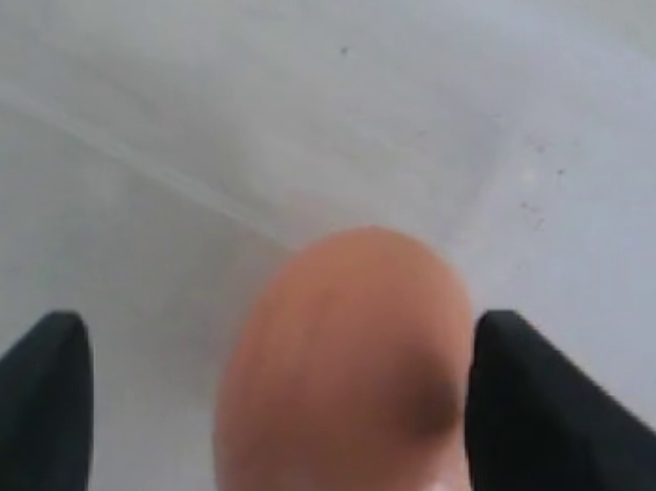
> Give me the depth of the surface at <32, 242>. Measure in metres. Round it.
0.16
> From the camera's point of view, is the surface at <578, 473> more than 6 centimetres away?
Yes.
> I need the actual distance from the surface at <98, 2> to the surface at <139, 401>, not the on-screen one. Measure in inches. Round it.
3
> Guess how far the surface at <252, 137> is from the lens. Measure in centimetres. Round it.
17
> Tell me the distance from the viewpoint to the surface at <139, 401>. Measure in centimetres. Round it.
17
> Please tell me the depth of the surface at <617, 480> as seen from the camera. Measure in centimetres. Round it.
8
